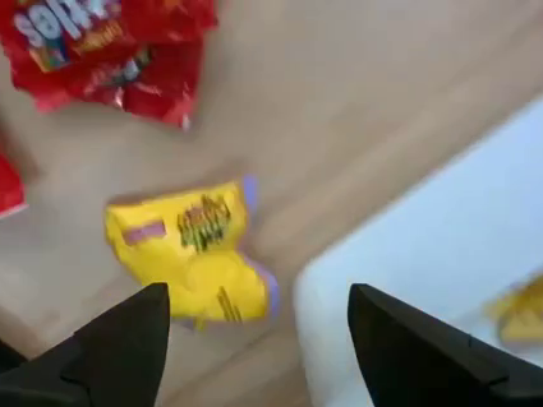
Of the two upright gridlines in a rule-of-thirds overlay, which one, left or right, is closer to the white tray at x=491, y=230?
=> right
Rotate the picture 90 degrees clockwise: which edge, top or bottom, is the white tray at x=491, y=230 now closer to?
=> bottom
